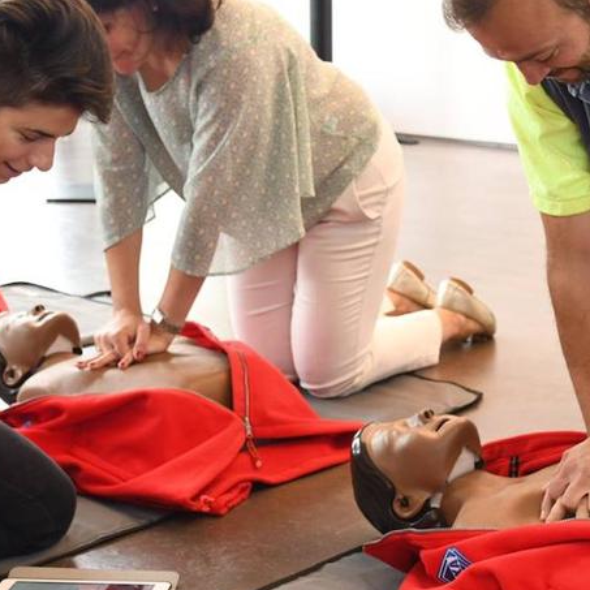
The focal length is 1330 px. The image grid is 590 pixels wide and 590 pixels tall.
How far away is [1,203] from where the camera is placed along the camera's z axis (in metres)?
5.39

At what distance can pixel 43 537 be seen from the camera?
7.14 feet

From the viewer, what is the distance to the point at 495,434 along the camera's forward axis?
9.07 feet

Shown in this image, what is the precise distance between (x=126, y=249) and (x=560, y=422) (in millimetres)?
992

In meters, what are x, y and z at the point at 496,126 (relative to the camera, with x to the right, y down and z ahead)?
(1.02, -0.85, 6.74)

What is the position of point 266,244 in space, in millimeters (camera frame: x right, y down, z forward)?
(-60, -106, 2781)

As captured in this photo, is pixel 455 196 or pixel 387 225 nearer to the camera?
pixel 387 225

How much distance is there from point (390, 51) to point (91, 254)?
3.25 meters

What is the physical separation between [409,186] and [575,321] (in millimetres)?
3526

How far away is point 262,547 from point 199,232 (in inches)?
27.4

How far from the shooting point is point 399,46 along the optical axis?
280 inches

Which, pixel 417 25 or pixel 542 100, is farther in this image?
pixel 417 25

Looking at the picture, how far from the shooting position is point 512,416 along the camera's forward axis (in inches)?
113

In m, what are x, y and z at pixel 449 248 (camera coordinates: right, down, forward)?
(0.52, -0.16, 4.47)

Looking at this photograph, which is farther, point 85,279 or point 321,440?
point 85,279

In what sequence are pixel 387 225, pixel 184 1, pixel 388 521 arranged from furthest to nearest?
pixel 387 225, pixel 184 1, pixel 388 521

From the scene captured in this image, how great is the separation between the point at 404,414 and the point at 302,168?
585 millimetres

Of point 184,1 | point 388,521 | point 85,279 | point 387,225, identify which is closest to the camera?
point 388,521

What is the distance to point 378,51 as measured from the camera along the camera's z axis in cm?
723

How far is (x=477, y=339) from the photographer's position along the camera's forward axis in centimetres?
345

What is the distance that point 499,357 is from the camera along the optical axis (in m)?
3.31

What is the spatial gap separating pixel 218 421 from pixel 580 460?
2.78 feet

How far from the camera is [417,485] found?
2.00m
